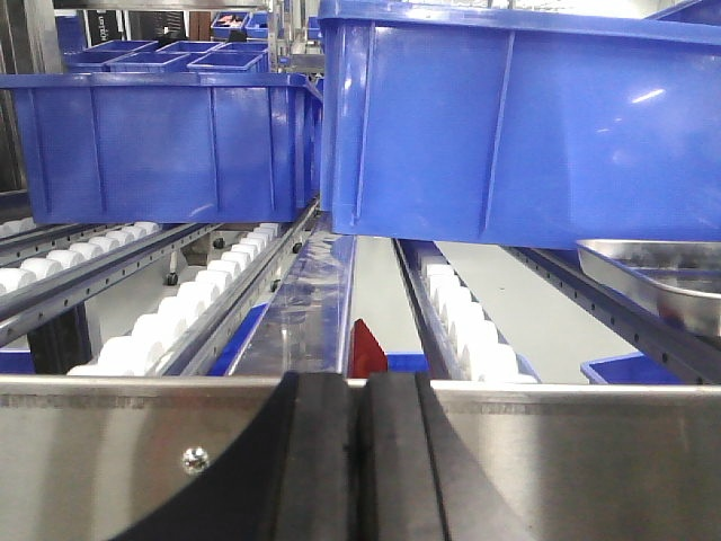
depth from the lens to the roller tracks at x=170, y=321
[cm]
Around 33.1 centimetres
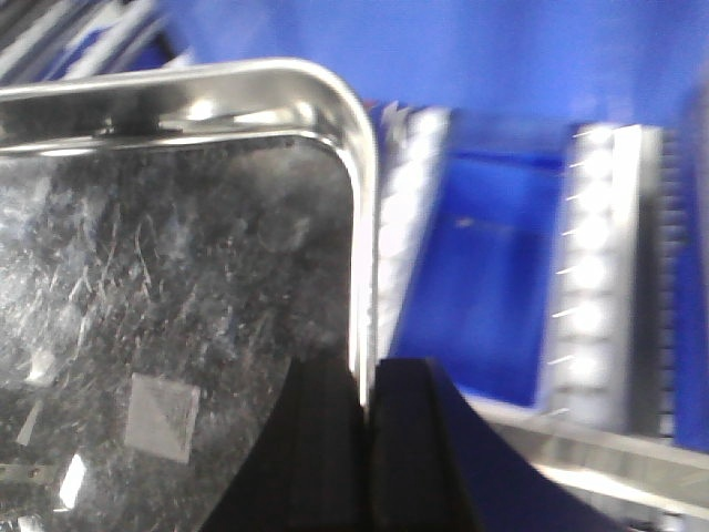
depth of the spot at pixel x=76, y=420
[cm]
Around 17.3 centimetres
